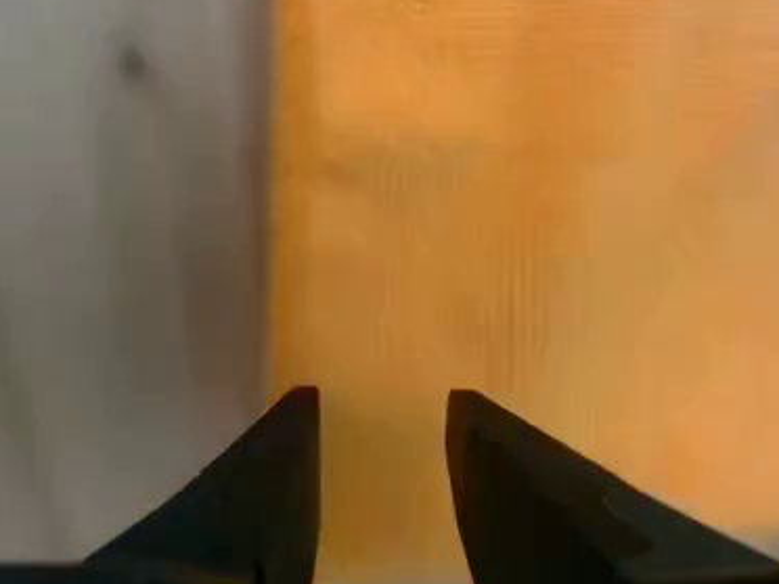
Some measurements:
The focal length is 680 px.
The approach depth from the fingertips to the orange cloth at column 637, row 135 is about 2 centimetres.
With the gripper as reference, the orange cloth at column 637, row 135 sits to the right.
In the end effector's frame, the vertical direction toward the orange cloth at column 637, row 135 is up.
